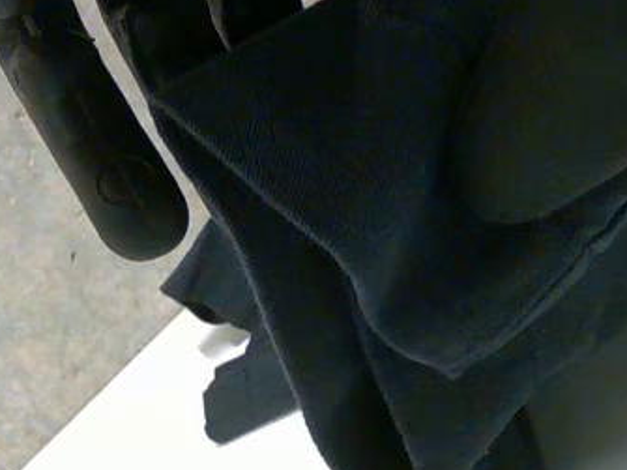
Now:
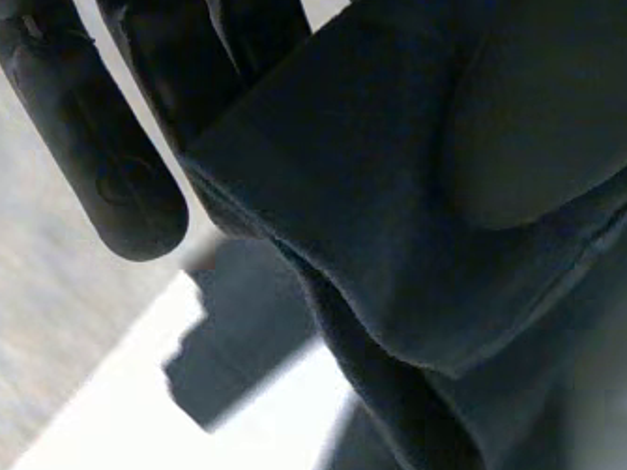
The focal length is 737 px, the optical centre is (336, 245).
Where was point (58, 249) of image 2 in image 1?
[79, 267]
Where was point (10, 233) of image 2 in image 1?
[35, 248]
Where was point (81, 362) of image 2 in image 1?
[91, 373]
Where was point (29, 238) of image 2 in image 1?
[52, 255]
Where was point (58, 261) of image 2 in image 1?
[78, 277]
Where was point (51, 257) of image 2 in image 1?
[71, 274]
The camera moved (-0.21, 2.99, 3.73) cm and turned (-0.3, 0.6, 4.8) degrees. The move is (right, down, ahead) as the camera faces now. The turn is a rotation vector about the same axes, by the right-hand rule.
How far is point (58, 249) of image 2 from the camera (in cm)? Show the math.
In image 1: (79, 267)
Lens distortion: small
Corrected for the turn = (79, 267) rotated by (0.3, -0.6, -4.8) degrees = (73, 285)
Parallax in y = 285 - 249 = 36 px
Pixels from centre = 285 - 245 = 40 px
Depth = (focal length · move down - pixels from centre · move ahead) / parallax = (737 · 2.99 - 40 · 3.73) / 36 = (2203.63 - 149.2) / 36 = 2054.43 / 36 = 57.1 cm
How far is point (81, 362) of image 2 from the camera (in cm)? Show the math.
In image 1: (91, 373)
Lens distortion: small
Corrected for the turn = (91, 373) rotated by (0.3, -0.6, -4.8) degrees = (94, 390)
Parallax in y = 390 - 362 = 28 px
Pixels from centre = 390 - 245 = 145 px
Depth = (focal length · move down - pixels from centre · move ahead) / parallax = (737 · 2.99 - 145 · 3.73) / 28 = (2203.63 - 540.85) / 28 = 1662.78 / 28 = 59.4 cm
